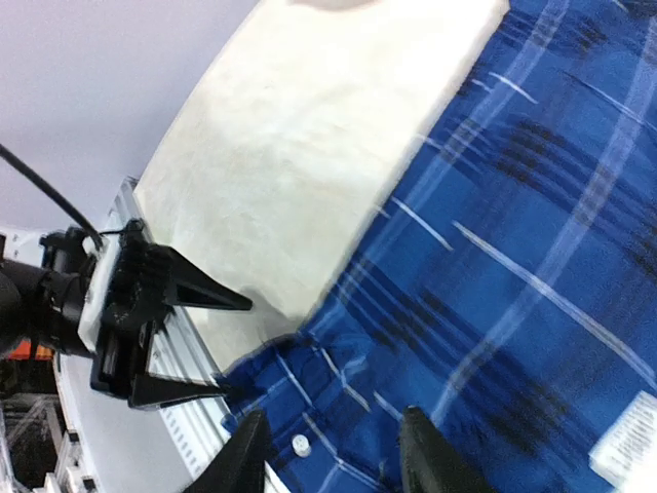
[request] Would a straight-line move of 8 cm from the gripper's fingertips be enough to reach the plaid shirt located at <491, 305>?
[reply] Nope.
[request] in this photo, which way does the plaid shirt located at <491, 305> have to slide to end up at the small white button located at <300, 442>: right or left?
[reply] Left.
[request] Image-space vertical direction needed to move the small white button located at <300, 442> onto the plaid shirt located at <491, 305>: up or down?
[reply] Up.
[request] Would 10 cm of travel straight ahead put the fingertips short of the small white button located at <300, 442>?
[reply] Nope.
